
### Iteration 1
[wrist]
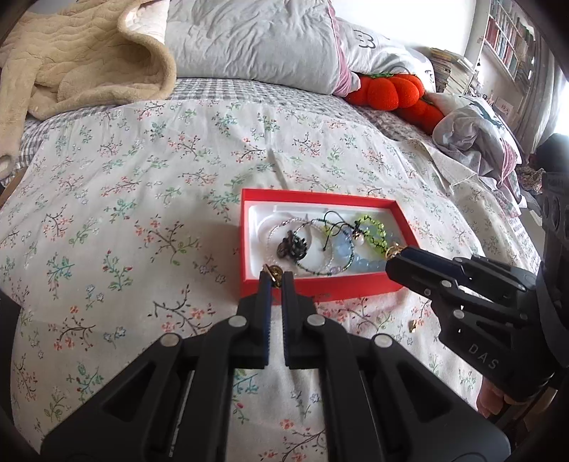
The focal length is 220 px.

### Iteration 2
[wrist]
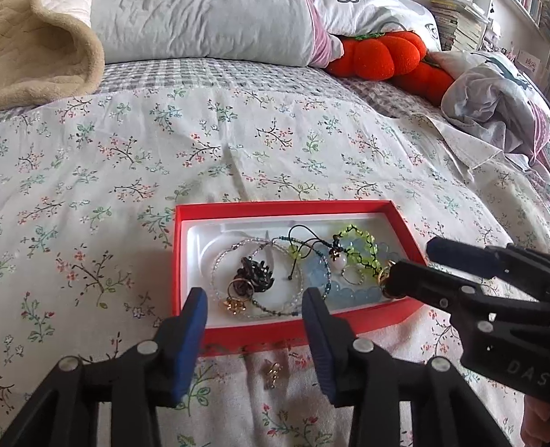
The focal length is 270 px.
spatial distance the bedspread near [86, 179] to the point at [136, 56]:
0.42 meters
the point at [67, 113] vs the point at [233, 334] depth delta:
0.15 meters
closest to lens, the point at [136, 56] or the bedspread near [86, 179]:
the bedspread near [86, 179]
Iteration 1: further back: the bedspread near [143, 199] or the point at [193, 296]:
the bedspread near [143, 199]
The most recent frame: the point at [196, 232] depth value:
0.19 meters
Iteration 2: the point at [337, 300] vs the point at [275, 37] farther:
the point at [275, 37]
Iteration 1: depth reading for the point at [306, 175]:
0.33 meters
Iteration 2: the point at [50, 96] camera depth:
0.27 meters
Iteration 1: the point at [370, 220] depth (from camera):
0.22 meters
